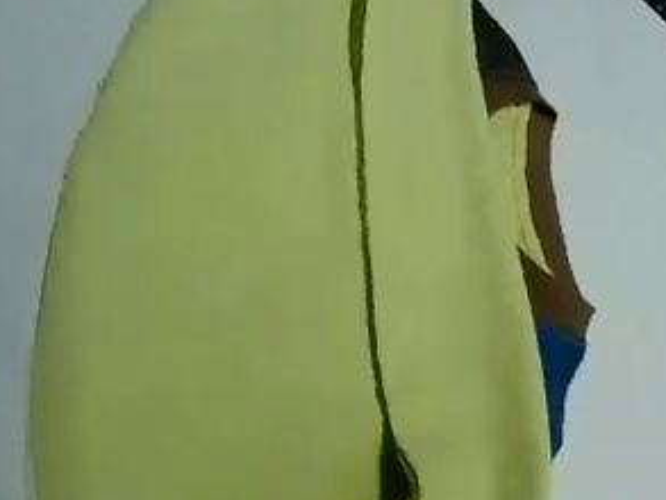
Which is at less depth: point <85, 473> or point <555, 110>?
point <85, 473>

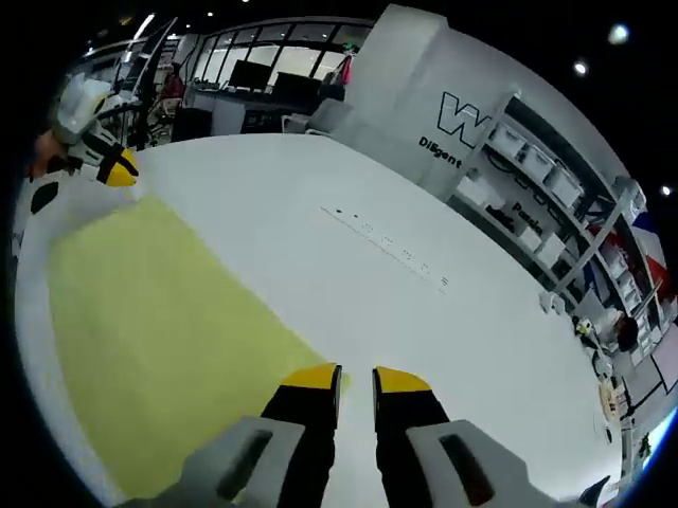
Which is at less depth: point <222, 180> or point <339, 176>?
point <222, 180>

